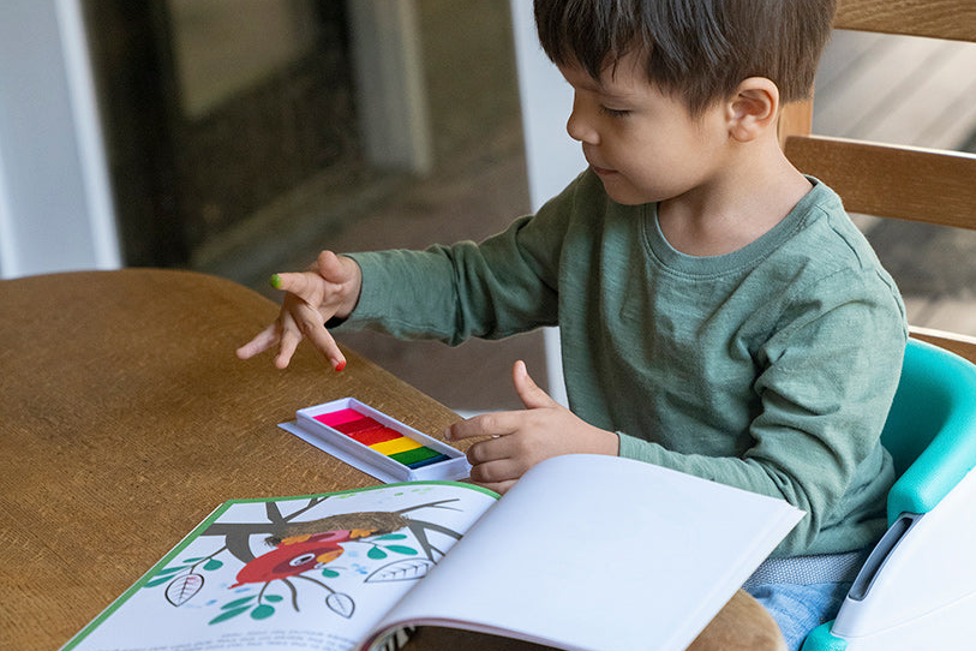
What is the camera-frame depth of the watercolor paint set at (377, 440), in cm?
177.7
